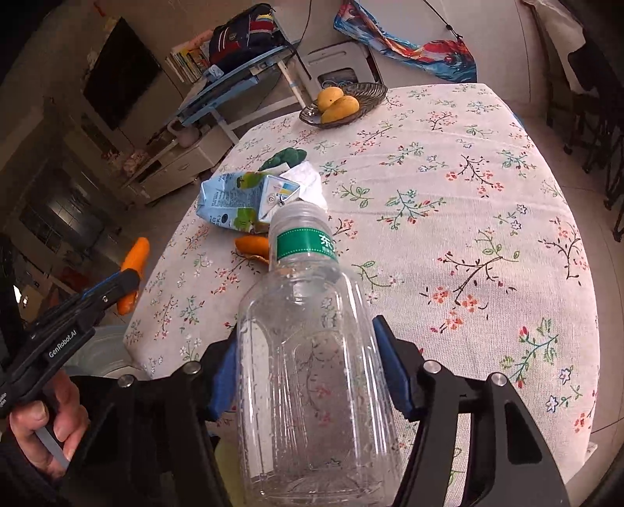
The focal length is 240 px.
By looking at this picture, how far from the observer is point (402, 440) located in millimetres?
93

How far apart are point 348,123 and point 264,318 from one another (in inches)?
12.38

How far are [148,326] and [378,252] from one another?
28.0cm

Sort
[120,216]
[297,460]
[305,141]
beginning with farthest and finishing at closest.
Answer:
[120,216], [305,141], [297,460]

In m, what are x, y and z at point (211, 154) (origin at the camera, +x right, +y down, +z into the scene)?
(-0.684, -0.734, 1.418)

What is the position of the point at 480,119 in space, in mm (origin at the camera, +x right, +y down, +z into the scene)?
(202, -170, 195)

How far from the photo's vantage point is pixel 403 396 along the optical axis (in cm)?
6.7

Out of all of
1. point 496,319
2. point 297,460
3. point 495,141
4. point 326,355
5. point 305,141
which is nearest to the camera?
point 297,460

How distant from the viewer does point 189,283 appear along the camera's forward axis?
0.824ft

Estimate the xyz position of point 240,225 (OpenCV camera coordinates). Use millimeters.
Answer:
(-72, -36, 233)

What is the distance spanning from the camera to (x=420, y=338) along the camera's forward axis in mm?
123

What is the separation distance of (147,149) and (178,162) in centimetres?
69.8

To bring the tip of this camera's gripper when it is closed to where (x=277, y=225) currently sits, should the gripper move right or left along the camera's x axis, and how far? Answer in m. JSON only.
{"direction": "left", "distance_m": 0.021}

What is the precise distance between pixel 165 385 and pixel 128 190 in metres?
2.982

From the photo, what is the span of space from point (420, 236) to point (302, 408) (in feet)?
0.462

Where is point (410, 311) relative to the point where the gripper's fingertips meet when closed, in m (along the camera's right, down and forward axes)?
(0.059, -0.007, 0.006)

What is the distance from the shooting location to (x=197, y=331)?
20.4 centimetres

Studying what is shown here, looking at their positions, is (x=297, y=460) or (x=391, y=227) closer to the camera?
(x=297, y=460)

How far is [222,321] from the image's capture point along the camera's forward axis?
0.649 ft

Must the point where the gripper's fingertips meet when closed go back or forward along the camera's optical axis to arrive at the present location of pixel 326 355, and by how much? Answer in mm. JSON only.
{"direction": "back", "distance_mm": 52}

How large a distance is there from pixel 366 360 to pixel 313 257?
0.053 m

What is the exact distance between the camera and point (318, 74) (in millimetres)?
926

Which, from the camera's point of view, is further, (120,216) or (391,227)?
(120,216)

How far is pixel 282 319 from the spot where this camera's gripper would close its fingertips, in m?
0.045

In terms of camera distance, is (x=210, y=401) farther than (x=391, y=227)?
No

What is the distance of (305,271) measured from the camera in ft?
0.331

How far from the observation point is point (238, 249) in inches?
8.81
